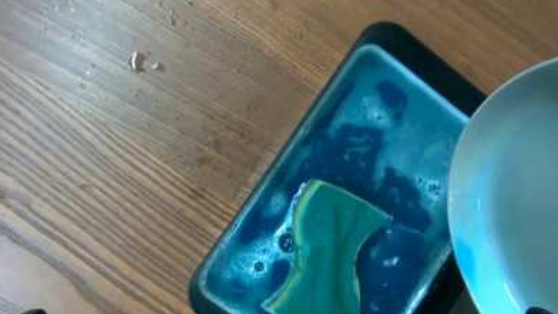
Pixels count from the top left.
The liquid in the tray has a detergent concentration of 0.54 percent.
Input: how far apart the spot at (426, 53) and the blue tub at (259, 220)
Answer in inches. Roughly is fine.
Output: The spot at (426, 53) and the blue tub at (259, 220) are 8 in apart.
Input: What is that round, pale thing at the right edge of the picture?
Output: A white dish
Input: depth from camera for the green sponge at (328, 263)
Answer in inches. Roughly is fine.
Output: The estimated depth of the green sponge at (328, 263) from the camera is 15 in.
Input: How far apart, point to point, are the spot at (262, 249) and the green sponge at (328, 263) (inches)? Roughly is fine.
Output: The 3D distance between the spot at (262, 249) and the green sponge at (328, 263) comes to 2 in.
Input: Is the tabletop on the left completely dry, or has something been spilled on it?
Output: It has a few drops of liquid splashed on it.
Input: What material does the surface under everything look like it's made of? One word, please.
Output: Wood
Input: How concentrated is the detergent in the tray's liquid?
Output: The detergent concentration is 0.54 percent.
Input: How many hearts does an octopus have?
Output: An octopus has three hearts.
